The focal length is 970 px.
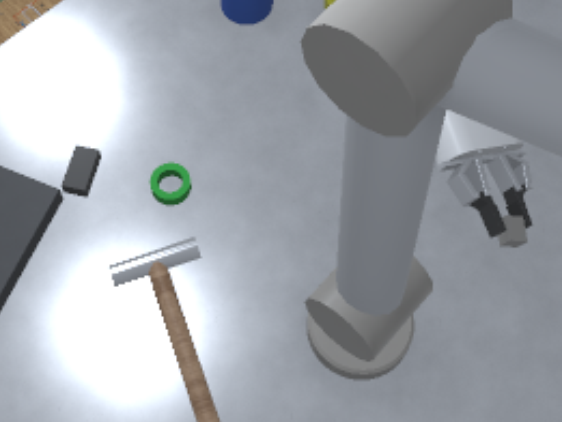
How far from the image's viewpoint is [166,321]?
3.767 feet

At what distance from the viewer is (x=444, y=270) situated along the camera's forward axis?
47.43 inches

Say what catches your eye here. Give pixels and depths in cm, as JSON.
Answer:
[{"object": "block", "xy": [80, 171], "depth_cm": 122.3}, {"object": "hammer", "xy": [190, 367], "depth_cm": 112.3}]

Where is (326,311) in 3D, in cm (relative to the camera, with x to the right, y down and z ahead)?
(4.7, 10.4, 102.6)

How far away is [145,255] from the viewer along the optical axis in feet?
3.863

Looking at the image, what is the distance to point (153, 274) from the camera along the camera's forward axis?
3.832ft

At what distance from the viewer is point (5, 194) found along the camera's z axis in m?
1.198

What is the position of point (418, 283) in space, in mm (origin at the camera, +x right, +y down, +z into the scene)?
(144, 75, 1034)

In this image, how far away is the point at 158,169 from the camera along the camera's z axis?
1.229 meters

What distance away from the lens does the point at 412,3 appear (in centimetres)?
58.5

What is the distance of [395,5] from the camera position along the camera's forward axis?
58.4 centimetres
